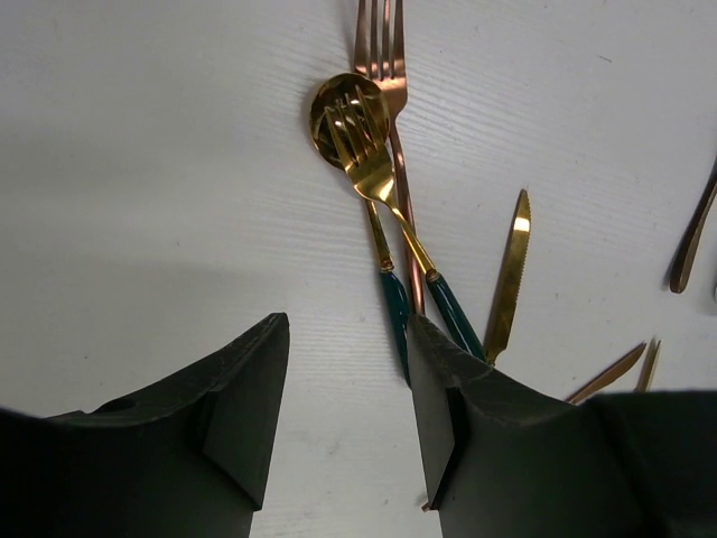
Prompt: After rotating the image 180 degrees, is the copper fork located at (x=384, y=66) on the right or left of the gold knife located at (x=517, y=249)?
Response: right

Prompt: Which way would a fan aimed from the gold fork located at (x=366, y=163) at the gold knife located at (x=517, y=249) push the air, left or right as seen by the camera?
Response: right

